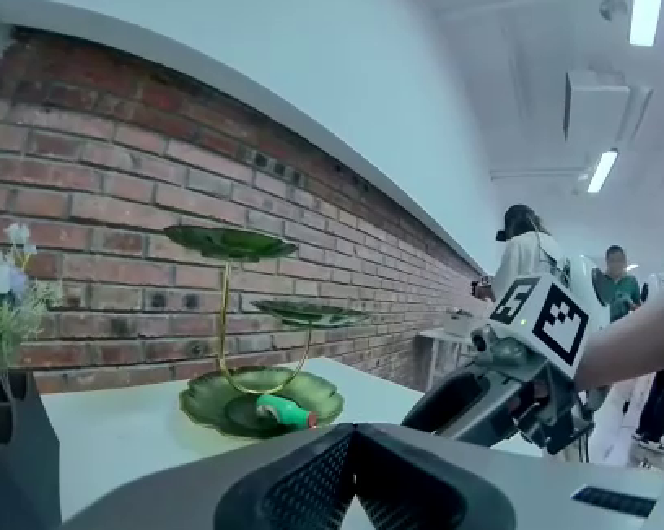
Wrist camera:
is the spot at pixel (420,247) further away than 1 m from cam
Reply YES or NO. YES
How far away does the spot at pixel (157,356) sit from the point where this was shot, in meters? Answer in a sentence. The range from the camera to the spot at pixel (157,356) is 0.481 m.
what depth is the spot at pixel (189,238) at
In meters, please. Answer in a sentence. Relative to the camera, the spot at pixel (189,238) sits at a depth of 0.251 m.
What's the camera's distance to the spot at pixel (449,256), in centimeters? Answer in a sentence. The spot at pixel (449,256) sits 204.8 cm from the camera.
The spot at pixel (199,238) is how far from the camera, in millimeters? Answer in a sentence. From the viewpoint of this photo, the spot at pixel (199,238) is 250 mm away.
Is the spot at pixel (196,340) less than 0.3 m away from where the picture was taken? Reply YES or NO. NO
